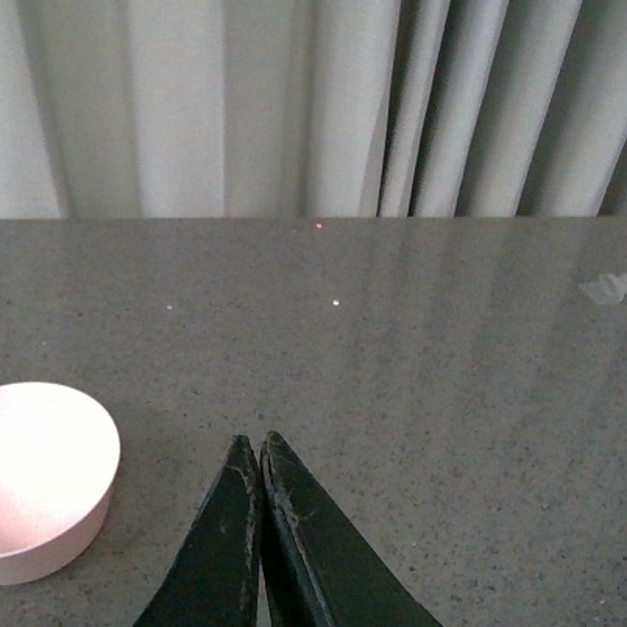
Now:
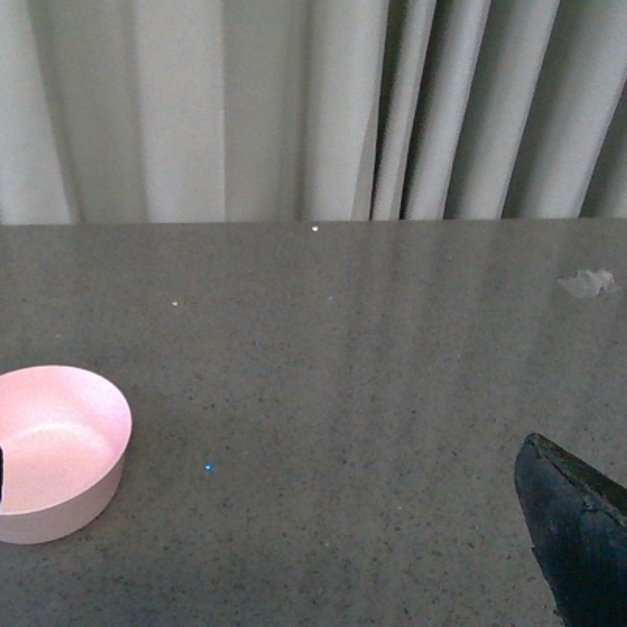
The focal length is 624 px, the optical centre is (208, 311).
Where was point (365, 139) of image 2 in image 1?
[374, 132]
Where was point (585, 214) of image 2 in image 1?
[605, 212]
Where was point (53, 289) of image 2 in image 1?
[40, 290]
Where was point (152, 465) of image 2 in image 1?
[142, 492]
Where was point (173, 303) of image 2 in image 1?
[168, 307]
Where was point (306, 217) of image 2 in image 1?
[310, 211]
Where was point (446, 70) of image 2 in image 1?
[463, 59]
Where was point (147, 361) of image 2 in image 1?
[139, 372]
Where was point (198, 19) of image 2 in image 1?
[197, 1]
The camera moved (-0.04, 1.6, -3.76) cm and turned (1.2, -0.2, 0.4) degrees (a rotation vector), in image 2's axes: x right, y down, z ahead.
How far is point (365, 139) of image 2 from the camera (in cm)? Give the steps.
In image 1: (374, 132)
Lens distortion: small
Corrected for the turn = (374, 132) rotated by (-1.2, 0.2, -0.4) degrees = (374, 145)
Parallax in x = 374 - 365 = 9 px, too small to triangulate
Depth by eye ≈ 64.3 cm
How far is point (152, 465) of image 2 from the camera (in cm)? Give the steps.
In image 1: (142, 492)
Lens distortion: small
Corrected for the turn = (142, 492) rotated by (-1.2, 0.2, -0.4) degrees = (145, 507)
Parallax in y = 507 - 465 = 42 px
Pixels from centre = 507 - 311 = 196 px
Depth = (focal length × move down - pixels from centre × move ahead) / parallax = (624 × 1.6 - 196 × (-3.76)) / 42 = (998.4 - (-736.96)) / 42 = 1735.36 / 42 = 41.3 cm
